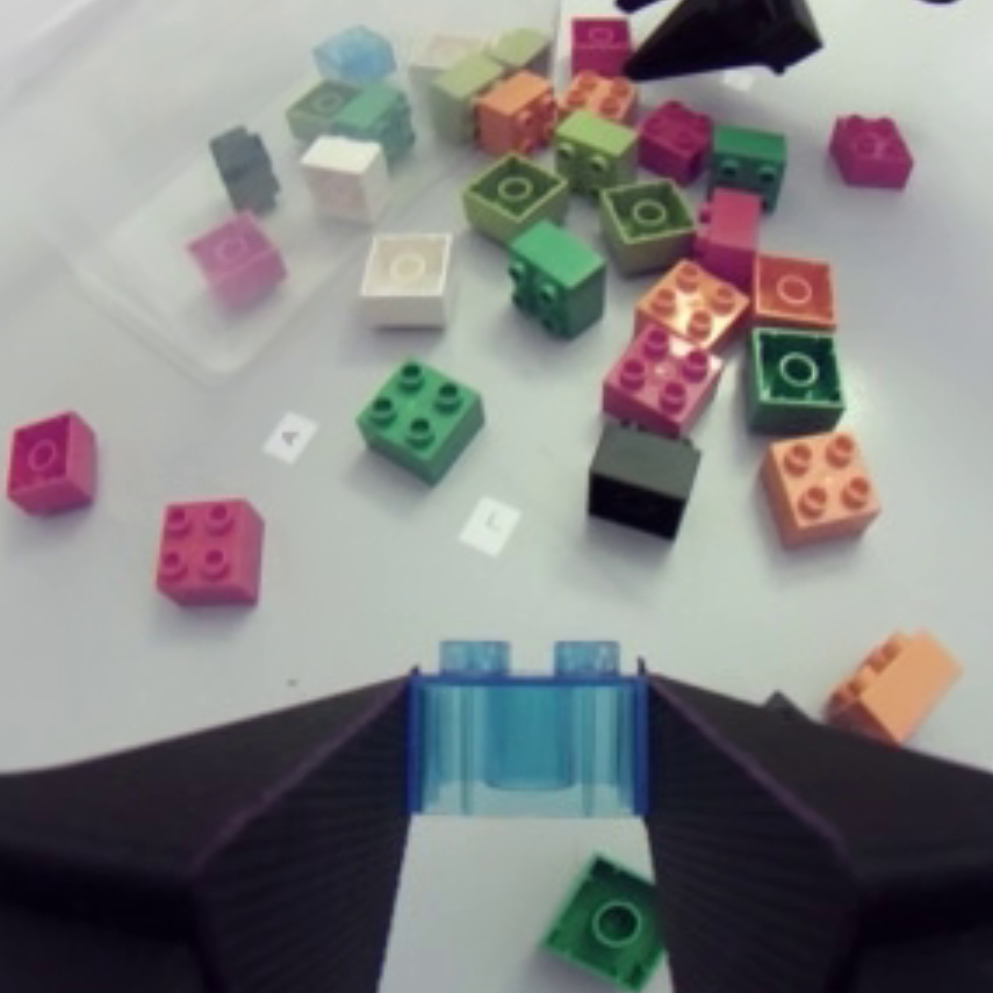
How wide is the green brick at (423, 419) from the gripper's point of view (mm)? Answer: The green brick at (423, 419) is approximately 35 millimetres in width.
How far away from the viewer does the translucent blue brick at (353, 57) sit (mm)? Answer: The translucent blue brick at (353, 57) appears at a camera distance of 240 millimetres.
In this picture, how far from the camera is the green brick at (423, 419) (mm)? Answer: The z-distance from the camera to the green brick at (423, 419) is 262 millimetres.
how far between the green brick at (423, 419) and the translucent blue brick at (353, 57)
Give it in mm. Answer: Between the green brick at (423, 419) and the translucent blue brick at (353, 57), the distance is 130 millimetres.
